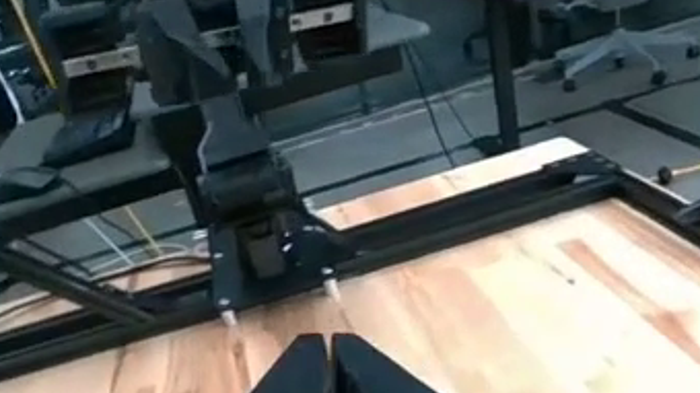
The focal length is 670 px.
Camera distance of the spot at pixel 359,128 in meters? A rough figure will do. 3.61
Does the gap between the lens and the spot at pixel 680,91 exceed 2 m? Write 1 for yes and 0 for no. 1
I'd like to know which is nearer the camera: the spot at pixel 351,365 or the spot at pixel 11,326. spot at pixel 351,365
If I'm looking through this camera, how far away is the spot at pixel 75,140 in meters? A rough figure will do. 1.07
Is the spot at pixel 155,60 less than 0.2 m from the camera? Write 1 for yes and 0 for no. 0
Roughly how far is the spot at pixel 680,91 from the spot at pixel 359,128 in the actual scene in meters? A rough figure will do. 1.49
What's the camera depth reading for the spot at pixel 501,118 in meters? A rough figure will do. 2.89
